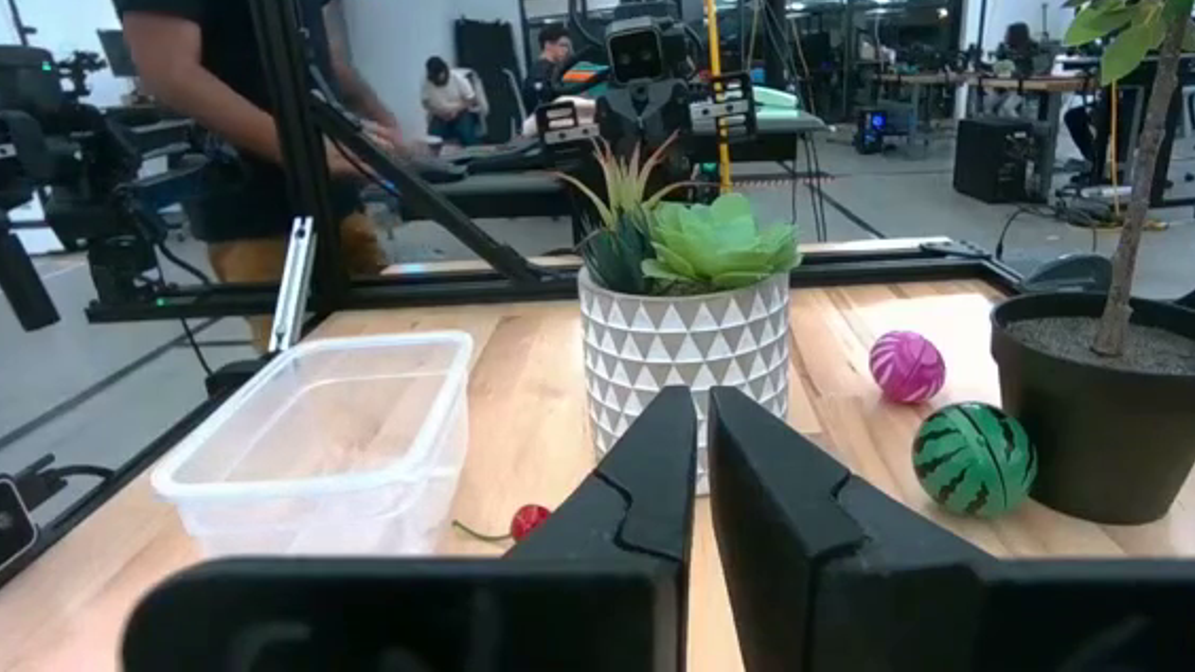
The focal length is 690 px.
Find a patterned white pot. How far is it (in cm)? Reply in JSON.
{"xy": [698, 342], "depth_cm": 38.9}
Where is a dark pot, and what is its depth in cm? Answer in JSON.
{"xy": [1117, 425], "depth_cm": 34.5}
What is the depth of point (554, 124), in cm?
58.5
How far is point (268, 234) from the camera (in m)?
0.864
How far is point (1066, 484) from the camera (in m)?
0.376
